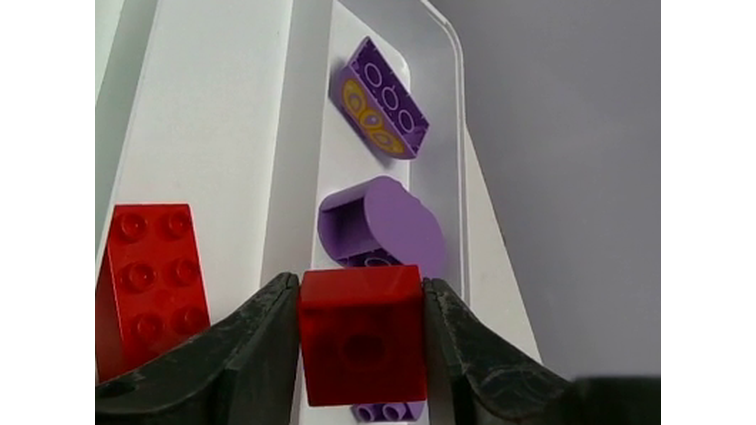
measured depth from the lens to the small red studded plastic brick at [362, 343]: 0.135 m
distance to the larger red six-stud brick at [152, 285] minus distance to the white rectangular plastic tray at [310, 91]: -0.083 m
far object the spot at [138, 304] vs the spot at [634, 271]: the spot at [634, 271]
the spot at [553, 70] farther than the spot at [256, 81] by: 0.184 m
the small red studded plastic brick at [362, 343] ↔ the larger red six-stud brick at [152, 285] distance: 0.080 m
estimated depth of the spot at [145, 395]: 0.069 m
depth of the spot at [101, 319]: 0.171 m
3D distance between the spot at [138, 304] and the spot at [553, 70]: 0.376 m
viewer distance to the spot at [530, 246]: 0.480 m
